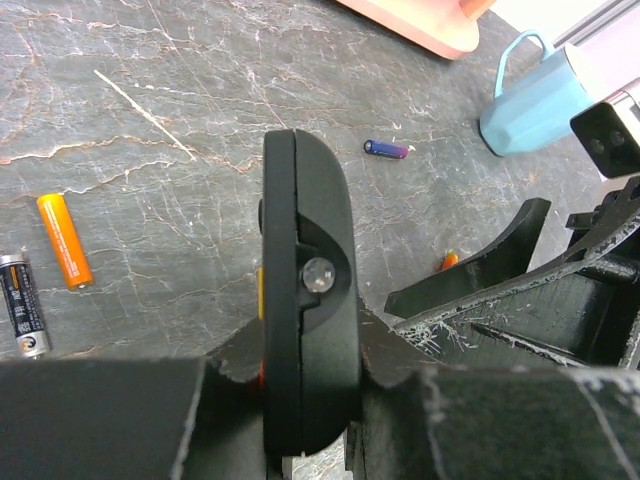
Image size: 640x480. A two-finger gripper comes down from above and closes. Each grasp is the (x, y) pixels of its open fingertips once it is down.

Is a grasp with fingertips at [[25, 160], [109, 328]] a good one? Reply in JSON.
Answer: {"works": true}

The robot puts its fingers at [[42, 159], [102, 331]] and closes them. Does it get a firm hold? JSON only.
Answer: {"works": true}

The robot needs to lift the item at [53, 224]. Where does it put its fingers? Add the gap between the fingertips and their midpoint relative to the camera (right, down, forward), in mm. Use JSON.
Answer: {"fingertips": [[28, 167], [103, 323]], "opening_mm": 79, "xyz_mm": [-116, 1, 173]}

